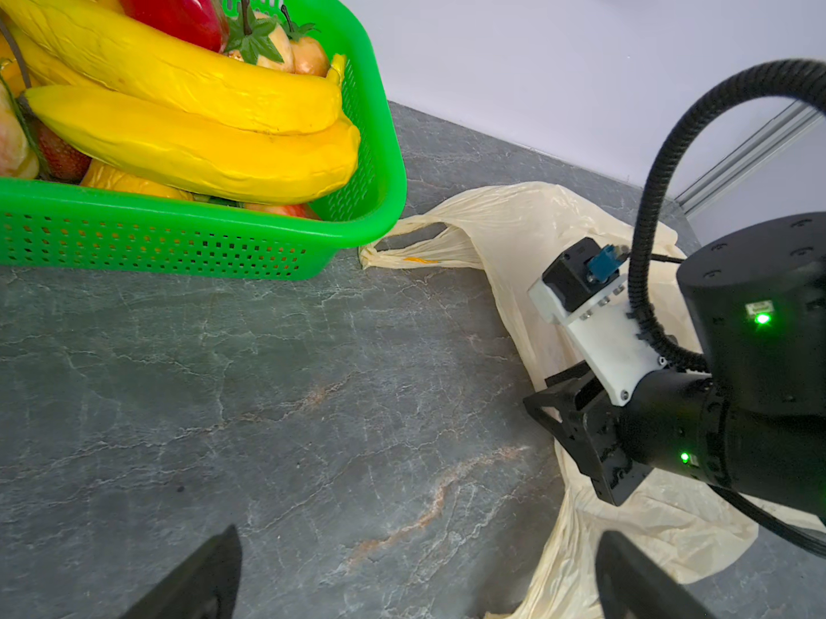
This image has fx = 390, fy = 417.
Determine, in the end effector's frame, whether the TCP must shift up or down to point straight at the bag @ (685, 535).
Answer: down
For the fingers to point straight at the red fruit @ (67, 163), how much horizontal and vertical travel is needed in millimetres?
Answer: 202 left, 72 up
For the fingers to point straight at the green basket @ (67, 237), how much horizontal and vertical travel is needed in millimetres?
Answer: 180 left, 40 up
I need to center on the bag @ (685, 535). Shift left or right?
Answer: right
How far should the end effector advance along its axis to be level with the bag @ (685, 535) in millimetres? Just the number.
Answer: 163
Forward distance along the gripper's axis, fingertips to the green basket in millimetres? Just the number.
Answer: 148
